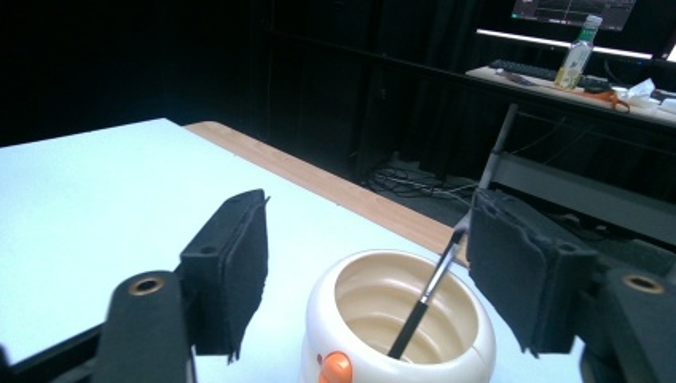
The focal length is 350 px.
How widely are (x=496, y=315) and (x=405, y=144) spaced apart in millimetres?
1910

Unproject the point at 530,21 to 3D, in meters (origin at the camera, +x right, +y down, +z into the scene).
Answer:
(0.743, -0.656, 1.317)

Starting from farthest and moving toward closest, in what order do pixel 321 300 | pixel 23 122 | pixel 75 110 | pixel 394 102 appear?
pixel 394 102 > pixel 75 110 > pixel 23 122 > pixel 321 300

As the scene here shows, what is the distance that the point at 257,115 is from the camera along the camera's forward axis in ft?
4.92

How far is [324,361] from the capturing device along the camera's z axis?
0.532ft

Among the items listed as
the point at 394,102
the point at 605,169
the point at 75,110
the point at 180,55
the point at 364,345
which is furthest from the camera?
the point at 394,102

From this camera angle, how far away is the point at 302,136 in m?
1.52

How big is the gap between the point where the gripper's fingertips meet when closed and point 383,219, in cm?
36.0

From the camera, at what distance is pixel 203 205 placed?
401 millimetres

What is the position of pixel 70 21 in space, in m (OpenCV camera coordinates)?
(-0.721, -0.464, 0.932)

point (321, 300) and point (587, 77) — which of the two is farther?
point (587, 77)

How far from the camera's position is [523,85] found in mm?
1058

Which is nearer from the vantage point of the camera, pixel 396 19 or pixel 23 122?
pixel 23 122

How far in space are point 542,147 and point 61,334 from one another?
1.83 meters

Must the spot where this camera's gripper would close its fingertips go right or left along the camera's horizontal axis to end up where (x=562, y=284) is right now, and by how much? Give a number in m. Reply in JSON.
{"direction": "right", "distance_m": 0.035}

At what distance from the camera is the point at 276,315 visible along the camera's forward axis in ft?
0.93

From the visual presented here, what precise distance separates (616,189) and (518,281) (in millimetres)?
1731

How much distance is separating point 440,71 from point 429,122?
1039 mm

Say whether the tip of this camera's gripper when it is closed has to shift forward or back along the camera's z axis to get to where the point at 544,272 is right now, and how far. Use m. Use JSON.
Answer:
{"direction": "back", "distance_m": 0.044}

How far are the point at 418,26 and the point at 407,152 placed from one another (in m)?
0.73

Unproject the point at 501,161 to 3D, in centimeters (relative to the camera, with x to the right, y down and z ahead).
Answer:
(76.1, -14.1, 159.2)

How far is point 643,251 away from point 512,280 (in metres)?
2.11

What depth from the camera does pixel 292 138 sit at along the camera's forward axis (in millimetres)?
1505

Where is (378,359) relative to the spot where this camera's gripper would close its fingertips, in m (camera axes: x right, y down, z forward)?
(0.010, 0.067, 0.043)

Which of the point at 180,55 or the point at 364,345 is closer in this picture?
the point at 364,345

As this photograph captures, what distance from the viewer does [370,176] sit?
6.411 ft

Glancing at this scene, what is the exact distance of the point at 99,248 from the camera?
1.051 ft
